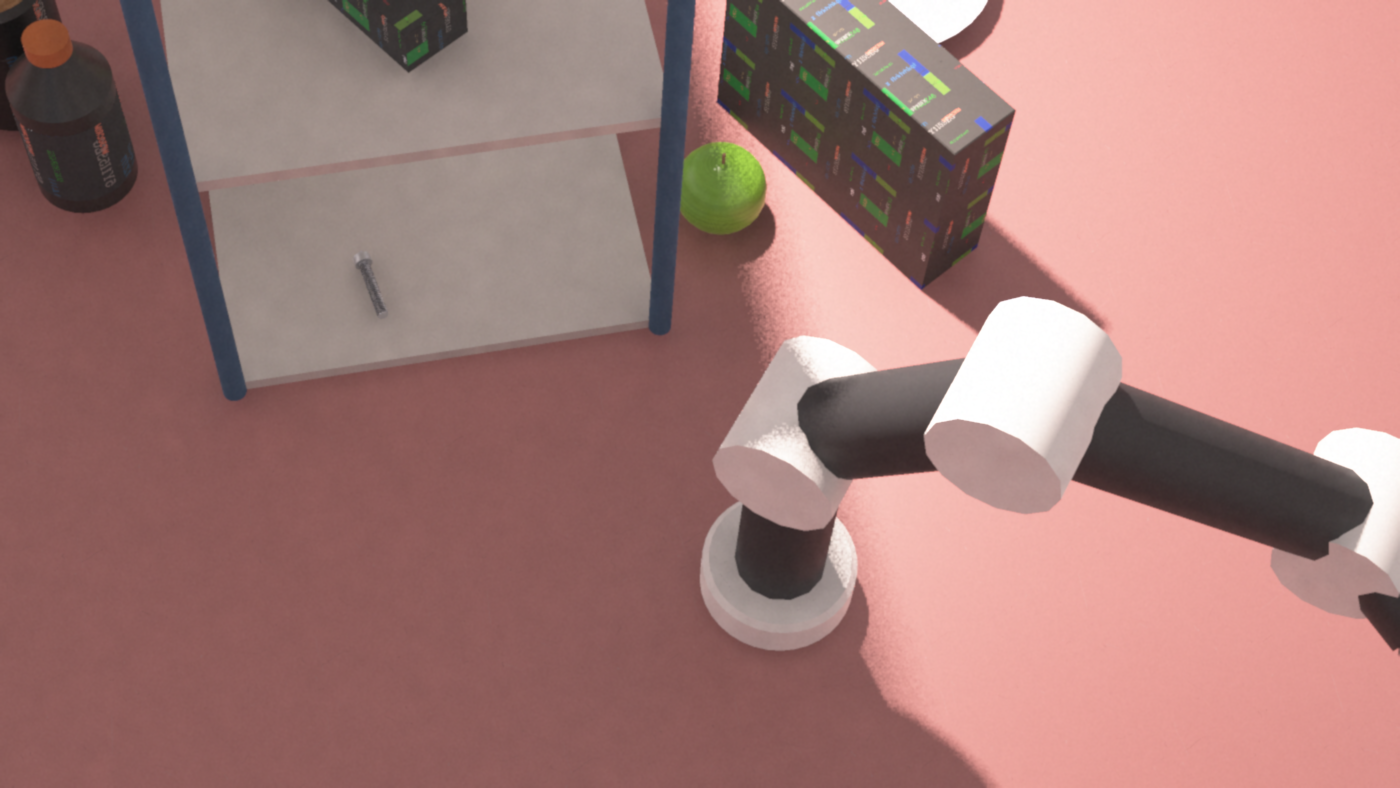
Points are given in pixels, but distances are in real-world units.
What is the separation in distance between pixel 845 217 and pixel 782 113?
8.7 centimetres

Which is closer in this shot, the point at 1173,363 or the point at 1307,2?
the point at 1173,363

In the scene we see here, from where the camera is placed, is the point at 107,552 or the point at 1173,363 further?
the point at 1173,363

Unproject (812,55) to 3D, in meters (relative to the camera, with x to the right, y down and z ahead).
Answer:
(0.075, -0.226, 1.488)

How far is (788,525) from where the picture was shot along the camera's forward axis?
1.276 m

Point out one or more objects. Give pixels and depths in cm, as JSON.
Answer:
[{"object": "box", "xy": [869, 121], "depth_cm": 148.0}, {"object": "bolt", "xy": [370, 282], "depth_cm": 151.8}]

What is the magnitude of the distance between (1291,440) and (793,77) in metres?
0.419

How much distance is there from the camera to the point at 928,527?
1466mm

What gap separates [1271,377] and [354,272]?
63.6 centimetres

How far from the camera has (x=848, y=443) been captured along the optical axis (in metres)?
1.201

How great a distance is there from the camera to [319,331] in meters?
1.507

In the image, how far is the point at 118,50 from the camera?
5.347 ft

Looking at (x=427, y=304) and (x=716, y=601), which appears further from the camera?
(x=427, y=304)

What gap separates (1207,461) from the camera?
1177mm

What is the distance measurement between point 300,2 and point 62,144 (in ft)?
0.768

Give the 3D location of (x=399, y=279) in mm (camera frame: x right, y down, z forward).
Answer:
(-206, -79, 1531)

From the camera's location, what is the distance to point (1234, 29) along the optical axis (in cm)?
169.5

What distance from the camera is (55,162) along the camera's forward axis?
150.5cm
